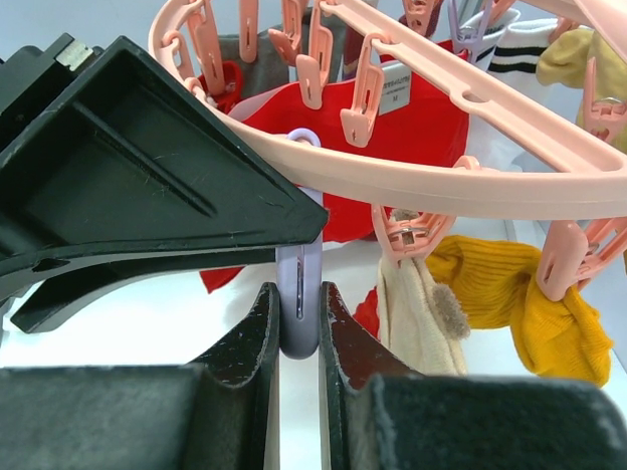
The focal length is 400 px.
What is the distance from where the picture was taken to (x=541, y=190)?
0.11m

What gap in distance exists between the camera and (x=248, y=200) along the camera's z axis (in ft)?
0.41

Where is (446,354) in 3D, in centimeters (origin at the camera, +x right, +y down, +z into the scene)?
(5.3, 4.8, 15.6)

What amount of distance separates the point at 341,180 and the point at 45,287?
0.12 metres

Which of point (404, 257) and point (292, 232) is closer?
point (292, 232)

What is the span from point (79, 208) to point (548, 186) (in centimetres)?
13.6

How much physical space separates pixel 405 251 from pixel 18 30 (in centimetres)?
64.0

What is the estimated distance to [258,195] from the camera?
12.7 cm

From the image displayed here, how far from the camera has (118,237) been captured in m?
0.11

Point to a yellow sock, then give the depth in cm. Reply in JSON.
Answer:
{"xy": [535, 297], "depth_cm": 17.6}

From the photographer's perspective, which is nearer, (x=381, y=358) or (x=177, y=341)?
(x=381, y=358)

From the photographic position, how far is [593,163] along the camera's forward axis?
116 mm

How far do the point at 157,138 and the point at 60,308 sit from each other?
3.23 inches

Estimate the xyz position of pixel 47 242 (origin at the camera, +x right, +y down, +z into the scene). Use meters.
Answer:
(-0.075, 0.002, 0.109)

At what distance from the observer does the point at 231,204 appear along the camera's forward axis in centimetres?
12.5

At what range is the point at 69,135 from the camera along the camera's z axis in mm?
109

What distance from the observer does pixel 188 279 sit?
494 millimetres

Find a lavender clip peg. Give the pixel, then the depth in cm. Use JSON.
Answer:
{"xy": [298, 286], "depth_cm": 13.5}

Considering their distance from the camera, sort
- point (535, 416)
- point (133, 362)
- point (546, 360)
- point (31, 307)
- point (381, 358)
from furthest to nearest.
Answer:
point (133, 362)
point (546, 360)
point (31, 307)
point (381, 358)
point (535, 416)
